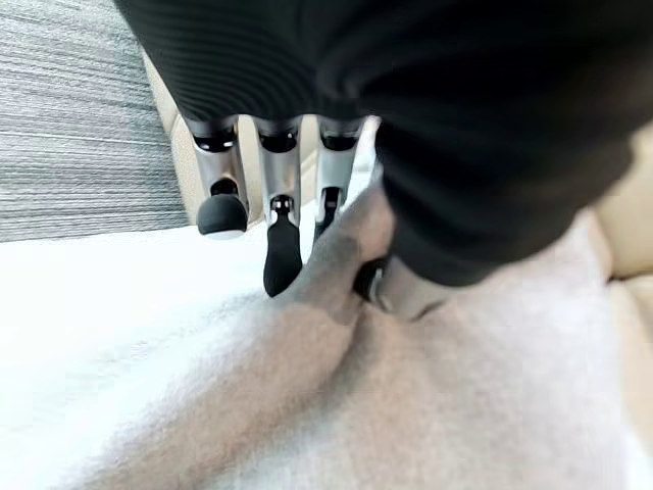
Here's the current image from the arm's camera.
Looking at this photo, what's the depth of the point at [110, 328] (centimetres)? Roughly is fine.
15cm
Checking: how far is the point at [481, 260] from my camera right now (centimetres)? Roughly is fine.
7cm
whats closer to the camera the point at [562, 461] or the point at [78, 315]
the point at [562, 461]
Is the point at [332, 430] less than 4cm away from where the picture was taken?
no
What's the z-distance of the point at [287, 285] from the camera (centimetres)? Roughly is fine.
13cm
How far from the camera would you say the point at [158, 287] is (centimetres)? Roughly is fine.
17cm
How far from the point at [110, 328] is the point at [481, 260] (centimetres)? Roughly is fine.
16cm
